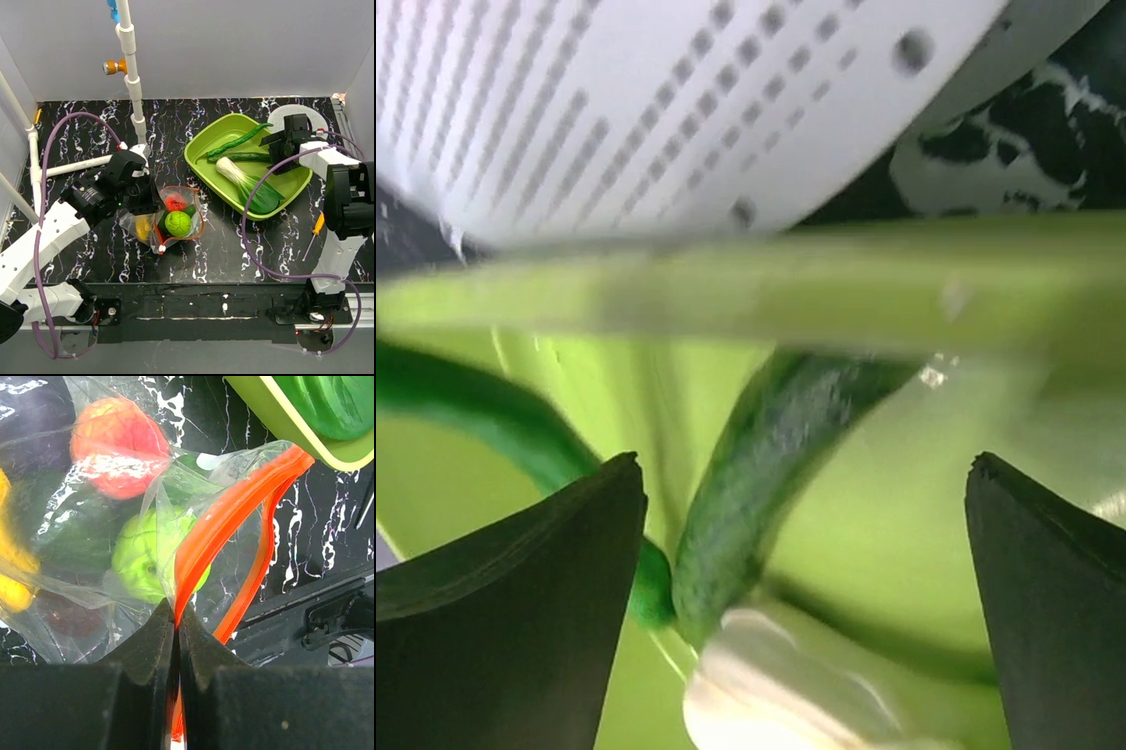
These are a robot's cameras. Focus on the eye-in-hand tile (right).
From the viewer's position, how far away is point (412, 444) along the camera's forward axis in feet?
0.827

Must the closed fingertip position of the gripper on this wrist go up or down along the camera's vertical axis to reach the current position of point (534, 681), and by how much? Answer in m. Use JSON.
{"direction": "down", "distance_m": 0.021}

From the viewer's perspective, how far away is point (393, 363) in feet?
0.495

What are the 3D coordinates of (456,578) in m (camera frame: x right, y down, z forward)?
(-0.035, 0.024, 0.084)

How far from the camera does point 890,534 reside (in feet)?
0.653

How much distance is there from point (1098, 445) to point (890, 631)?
11.6 cm

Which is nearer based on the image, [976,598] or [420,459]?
[976,598]

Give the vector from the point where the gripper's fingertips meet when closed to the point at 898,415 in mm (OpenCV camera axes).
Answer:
(26, -10, 24)

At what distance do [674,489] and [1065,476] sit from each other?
156 mm

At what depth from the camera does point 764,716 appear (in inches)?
8.41

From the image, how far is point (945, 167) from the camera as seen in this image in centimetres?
13.1

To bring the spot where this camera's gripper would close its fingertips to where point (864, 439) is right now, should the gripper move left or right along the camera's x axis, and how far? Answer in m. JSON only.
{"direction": "right", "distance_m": 0.020}

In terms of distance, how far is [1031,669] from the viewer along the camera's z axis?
102mm

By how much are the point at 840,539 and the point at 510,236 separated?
143mm

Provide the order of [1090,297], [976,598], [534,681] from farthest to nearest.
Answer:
[976,598] > [534,681] > [1090,297]

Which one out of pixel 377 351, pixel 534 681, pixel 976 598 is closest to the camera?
pixel 534 681

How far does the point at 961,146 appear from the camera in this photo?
12.7 centimetres

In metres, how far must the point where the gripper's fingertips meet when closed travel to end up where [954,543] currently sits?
0.063

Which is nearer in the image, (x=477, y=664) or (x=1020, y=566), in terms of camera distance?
(x=477, y=664)

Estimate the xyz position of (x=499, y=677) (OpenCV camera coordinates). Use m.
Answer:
(-0.030, 0.037, 0.084)

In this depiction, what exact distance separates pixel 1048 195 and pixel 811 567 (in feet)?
0.513

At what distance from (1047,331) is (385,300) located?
0.373 feet

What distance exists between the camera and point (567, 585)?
10.5 centimetres

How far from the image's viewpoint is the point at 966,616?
197 mm

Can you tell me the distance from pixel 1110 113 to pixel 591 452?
0.527 feet

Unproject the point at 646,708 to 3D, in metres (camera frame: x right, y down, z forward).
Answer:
(-0.048, 0.158, 0.323)

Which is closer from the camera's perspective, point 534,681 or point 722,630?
point 534,681
